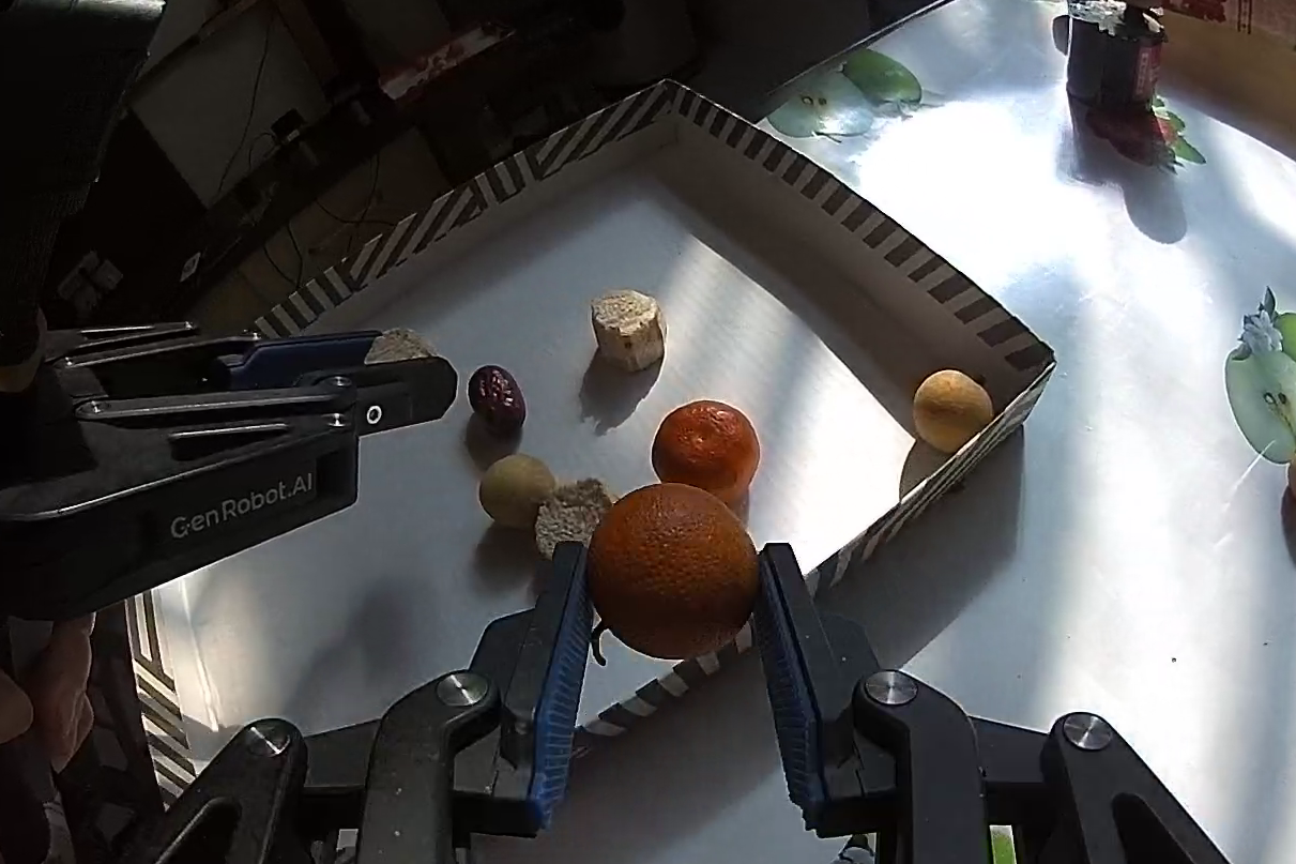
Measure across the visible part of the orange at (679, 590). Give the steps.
Real size ≈ 3.1 cm
Endpoints: (639, 490), (704, 652)
Apparent size = √((704 − 639)² + (652 − 490)²) = 175 px
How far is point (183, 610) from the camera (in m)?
0.22
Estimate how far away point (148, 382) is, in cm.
14.5
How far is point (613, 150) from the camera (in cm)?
30.8
